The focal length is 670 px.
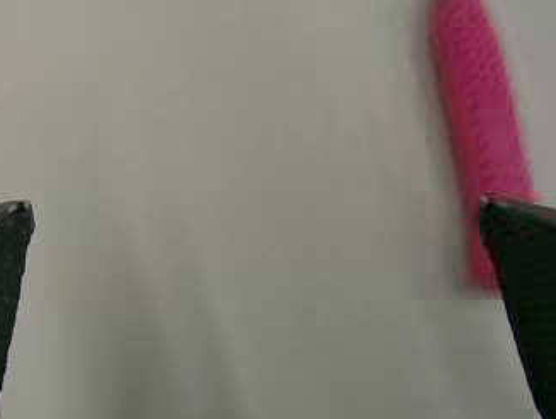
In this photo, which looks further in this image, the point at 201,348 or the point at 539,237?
the point at 201,348

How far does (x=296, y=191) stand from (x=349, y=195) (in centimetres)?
1.4

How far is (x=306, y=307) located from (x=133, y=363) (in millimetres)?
44

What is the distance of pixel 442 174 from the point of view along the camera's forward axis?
190mm

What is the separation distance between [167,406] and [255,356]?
0.92 inches

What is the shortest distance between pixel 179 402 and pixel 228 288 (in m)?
0.029

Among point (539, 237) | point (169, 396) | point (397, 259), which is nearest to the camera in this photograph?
point (539, 237)

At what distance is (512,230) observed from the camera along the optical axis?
96 millimetres

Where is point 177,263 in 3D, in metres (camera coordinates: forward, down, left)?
(0.168, 0.013, 0.025)

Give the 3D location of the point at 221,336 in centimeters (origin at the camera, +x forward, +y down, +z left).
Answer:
(16.3, 3.0, 1.4)

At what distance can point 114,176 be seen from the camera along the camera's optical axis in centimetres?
17.4

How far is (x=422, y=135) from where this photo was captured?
19.5cm

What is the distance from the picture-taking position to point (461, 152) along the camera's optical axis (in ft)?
0.615

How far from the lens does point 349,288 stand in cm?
17.2

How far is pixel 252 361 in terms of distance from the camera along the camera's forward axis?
0.162 metres

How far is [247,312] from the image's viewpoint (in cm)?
16.6

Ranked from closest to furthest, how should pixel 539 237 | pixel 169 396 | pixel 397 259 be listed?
1. pixel 539 237
2. pixel 169 396
3. pixel 397 259

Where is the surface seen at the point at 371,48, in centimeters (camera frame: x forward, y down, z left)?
(20.5, -4.9, -2.8)

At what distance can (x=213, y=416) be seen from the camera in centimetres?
15.5

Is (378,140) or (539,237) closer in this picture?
(539,237)

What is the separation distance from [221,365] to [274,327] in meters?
0.016

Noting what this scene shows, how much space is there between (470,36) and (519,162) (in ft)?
0.134

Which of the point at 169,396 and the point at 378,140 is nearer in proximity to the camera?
the point at 169,396
